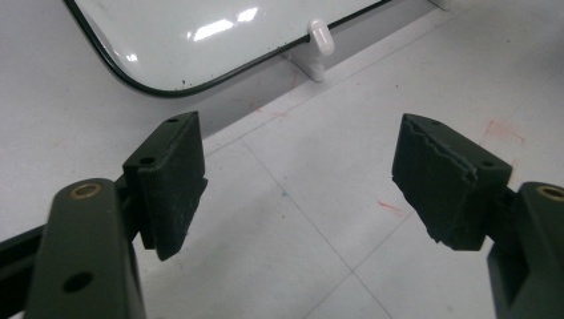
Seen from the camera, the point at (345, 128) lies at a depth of 18.2 centimeters.
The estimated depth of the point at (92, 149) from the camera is 15.3 centimeters.
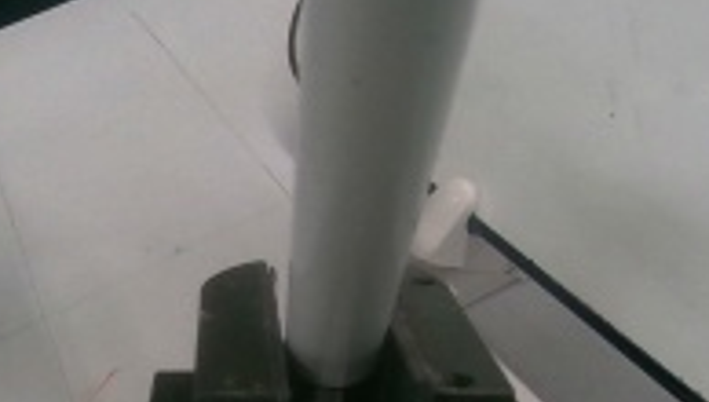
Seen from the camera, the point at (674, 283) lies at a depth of 16.5 centimeters.
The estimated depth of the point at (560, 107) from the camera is 19.7 centimeters.
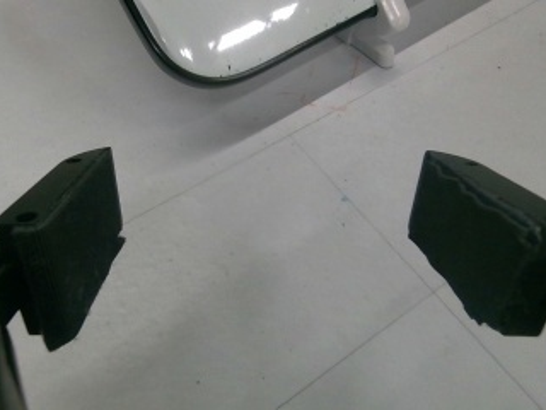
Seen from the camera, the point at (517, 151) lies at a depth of 17.9 centimeters.
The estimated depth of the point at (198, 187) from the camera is 16.6 centimeters.
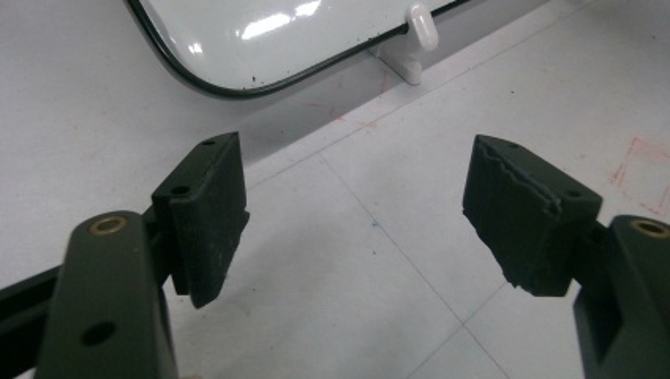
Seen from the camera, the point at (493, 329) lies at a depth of 12.8 centimeters.
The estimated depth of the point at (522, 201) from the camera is 8.1 centimeters.
